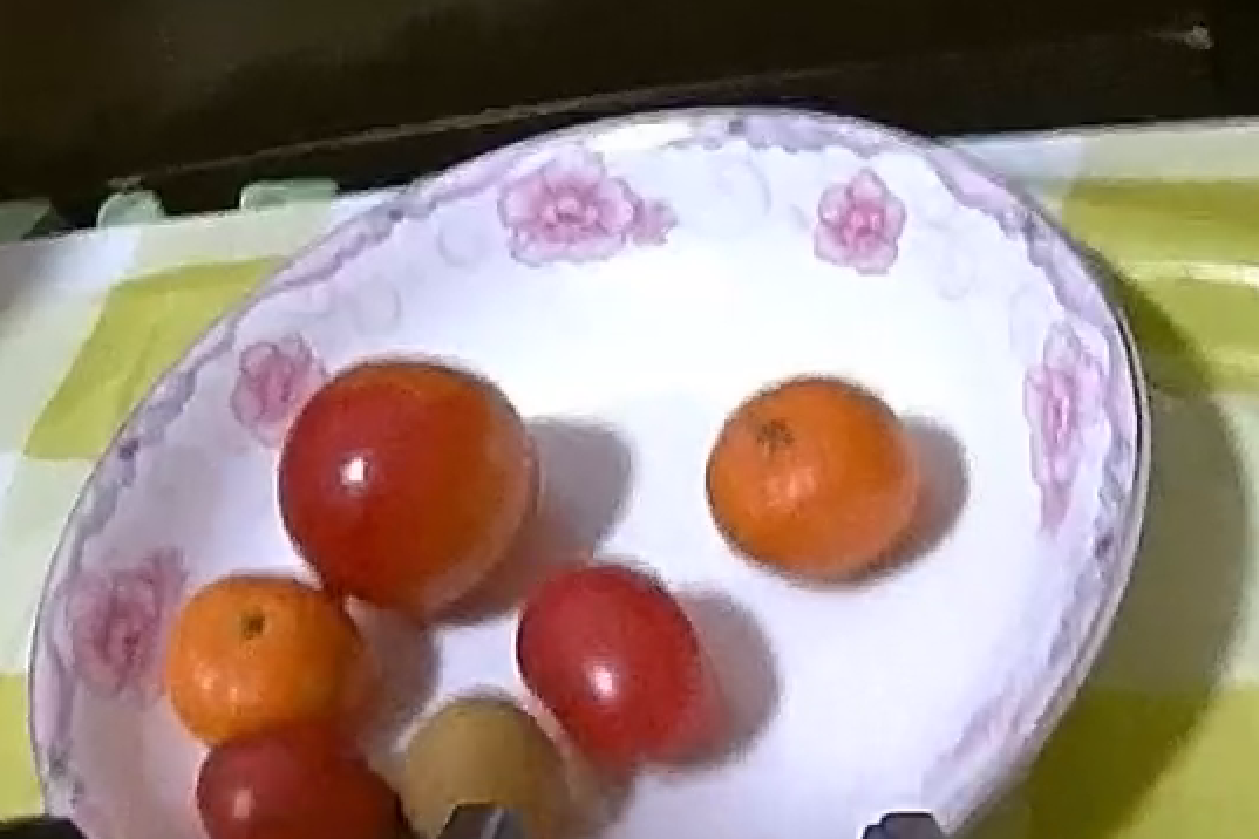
The red tomato near (x=402, y=465) stays where it is. Does the orange near (x=817, y=486) need to be moved left or right to reach it?
a. right b. left
Answer: b.
To reach the red tomato near (x=402, y=465), does the white floral plate near (x=636, y=275) need to go left or right, judging by the image?
a. left b. right
Answer: a.
To head to the white floral plate near (x=636, y=275), should the red tomato near (x=402, y=465) move down or up in the image?
a. up b. down
Answer: a.
which way does the orange near (x=817, y=486) move in the image to get to the white floral plate near (x=636, y=275), up or down?
a. up b. down
Answer: a.
Is the red tomato near (x=402, y=465) too wide to fit between gripper fingers that open to 2 centimeters?
a. Yes b. No
Answer: a.
